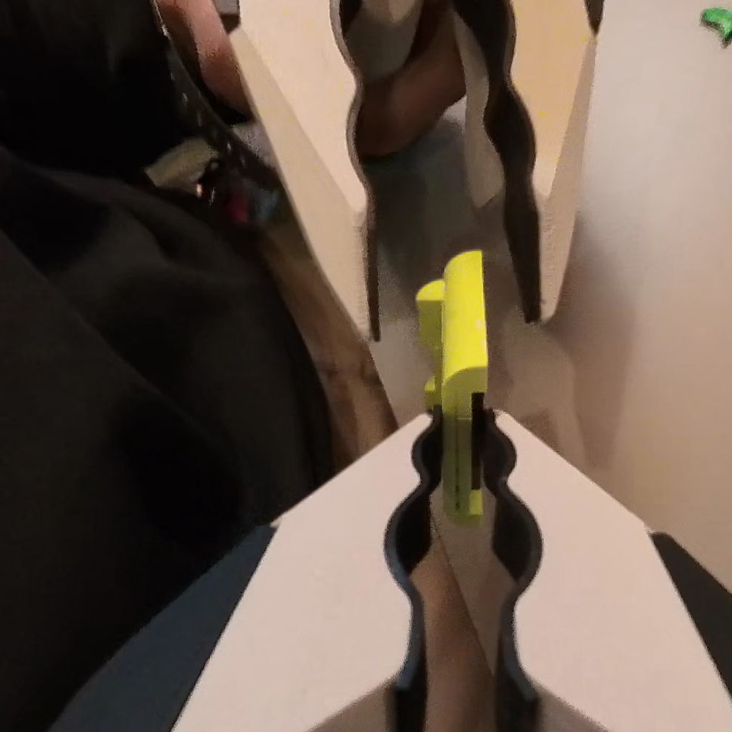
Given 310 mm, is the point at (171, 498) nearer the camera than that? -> yes
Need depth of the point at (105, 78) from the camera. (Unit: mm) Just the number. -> 297
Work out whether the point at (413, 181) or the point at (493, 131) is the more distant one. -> point at (413, 181)
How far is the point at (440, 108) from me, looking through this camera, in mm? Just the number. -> 219
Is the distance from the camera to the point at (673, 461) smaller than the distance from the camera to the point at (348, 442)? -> yes
